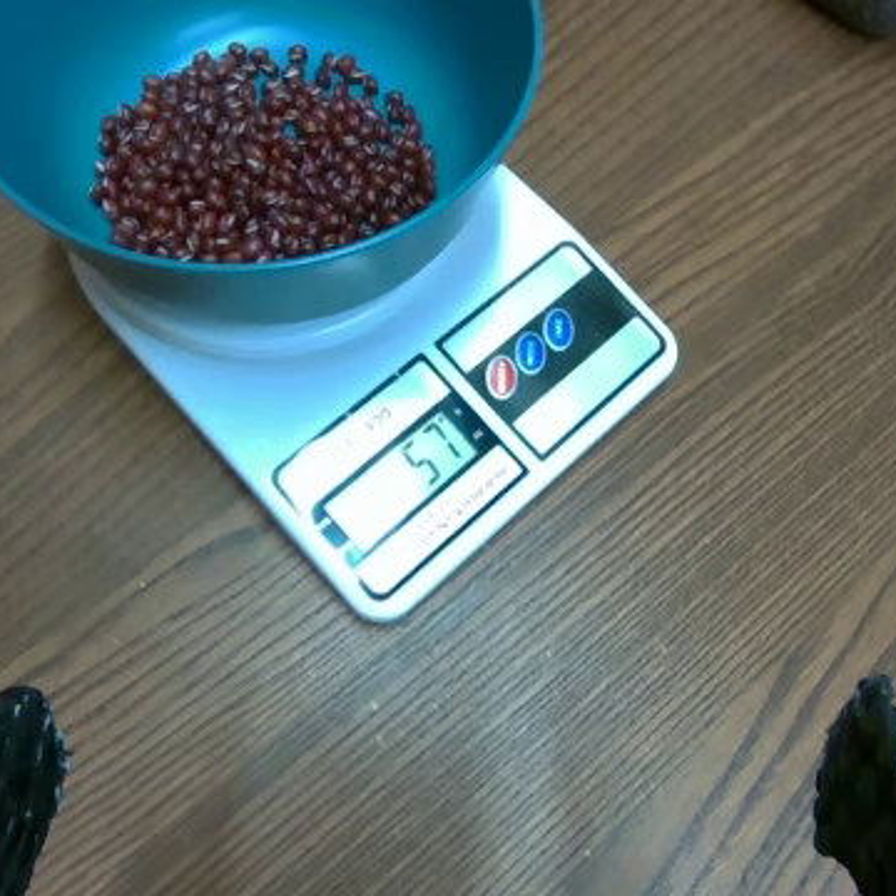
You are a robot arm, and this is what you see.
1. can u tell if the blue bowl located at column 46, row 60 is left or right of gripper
left
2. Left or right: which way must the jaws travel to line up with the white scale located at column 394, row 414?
left
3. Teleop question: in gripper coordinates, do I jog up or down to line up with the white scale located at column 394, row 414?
down
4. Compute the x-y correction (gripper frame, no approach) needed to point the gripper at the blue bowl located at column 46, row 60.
left by 13.2 cm and up by 7.1 cm
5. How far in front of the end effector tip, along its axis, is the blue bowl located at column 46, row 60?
approximately 21.5 cm
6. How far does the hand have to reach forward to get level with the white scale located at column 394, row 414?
approximately 18.1 cm
